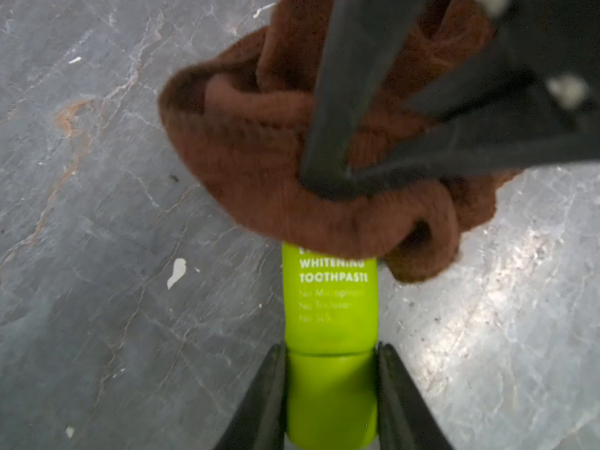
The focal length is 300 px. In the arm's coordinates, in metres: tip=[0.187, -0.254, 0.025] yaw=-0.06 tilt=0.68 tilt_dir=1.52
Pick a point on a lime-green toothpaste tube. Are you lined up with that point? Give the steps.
Lime-green toothpaste tube: pixel (329, 302)
Spot straight below the gripper: (330, 357)
Error right in the image ~ 0.000 m
Error up in the image ~ 0.017 m
Image right, in the arm's axes = (cos(yaw), sin(yaw)) = (cos(-0.06), sin(-0.06)) = (0.998, -0.060)
Image up, in the arm's axes = (-sin(yaw), cos(yaw)) = (0.060, 0.998)
Move = error right * image right + error up * image up = 0.000 * (0.998, -0.060) + 0.017 * (0.060, 0.998) = (0.001, 0.017) m
Goal = tip + move = (0.187, -0.254) + (0.001, 0.017) = (0.188, -0.237) m
Length of the move = sqrt(0.001**2 + 0.017**2) = 0.017 m
Lined up (within 0.02 m)? 0.017 < 0.02, so yes
